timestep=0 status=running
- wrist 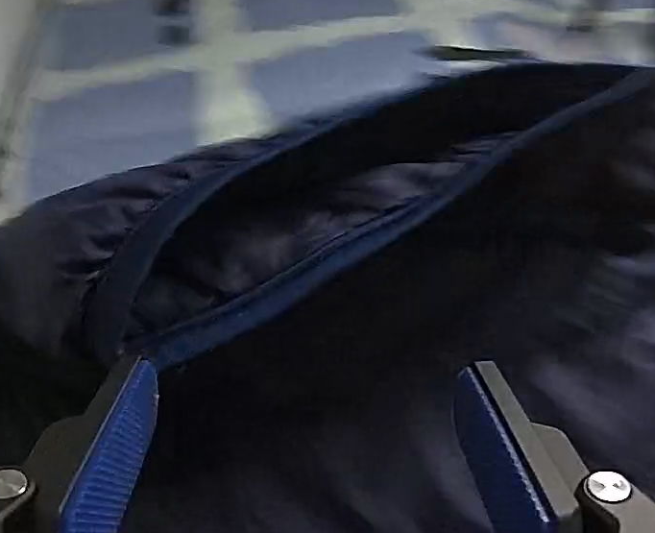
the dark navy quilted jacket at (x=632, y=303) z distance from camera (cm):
21
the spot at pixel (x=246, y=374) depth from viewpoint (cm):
19
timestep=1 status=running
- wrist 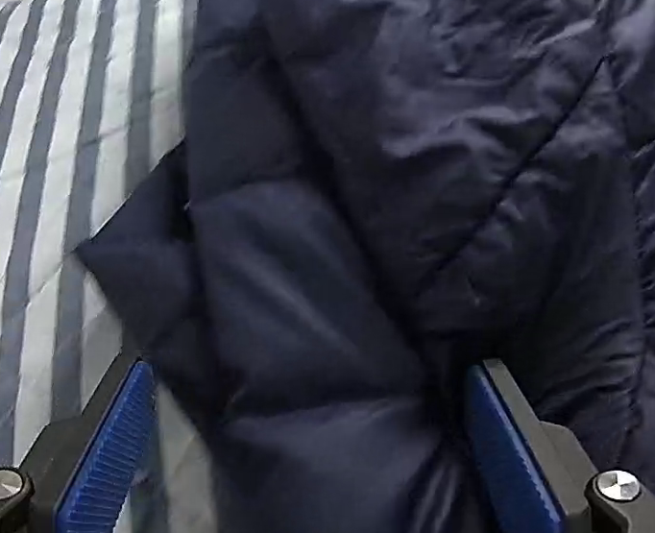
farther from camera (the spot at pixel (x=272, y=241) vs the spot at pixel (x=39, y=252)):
spot at pixel (x=39, y=252)
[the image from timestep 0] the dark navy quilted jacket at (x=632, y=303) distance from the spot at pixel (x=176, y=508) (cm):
18
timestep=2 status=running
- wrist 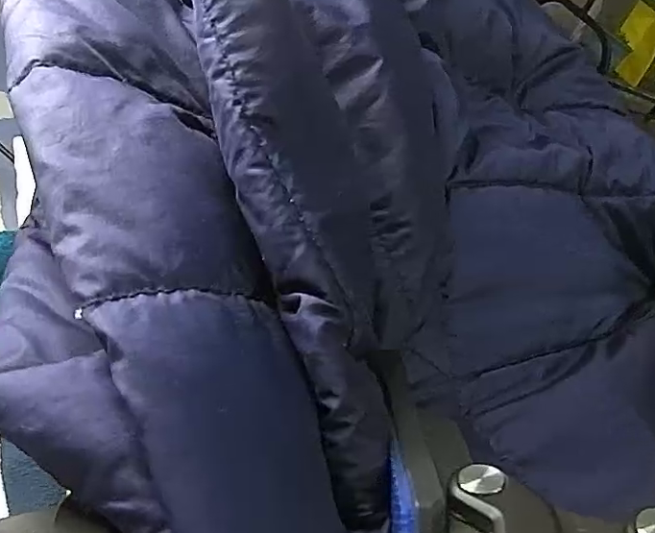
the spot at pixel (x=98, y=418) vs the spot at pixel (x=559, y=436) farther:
spot at pixel (x=559, y=436)
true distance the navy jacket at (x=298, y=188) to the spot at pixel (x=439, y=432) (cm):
5
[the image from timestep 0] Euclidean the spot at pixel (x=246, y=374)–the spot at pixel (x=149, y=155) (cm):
18
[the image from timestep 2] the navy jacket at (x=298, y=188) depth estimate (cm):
11
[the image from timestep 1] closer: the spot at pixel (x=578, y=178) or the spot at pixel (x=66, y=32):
spot at pixel (x=578, y=178)
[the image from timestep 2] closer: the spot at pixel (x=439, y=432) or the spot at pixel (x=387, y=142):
spot at pixel (x=439, y=432)
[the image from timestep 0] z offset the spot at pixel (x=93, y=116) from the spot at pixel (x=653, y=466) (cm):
18
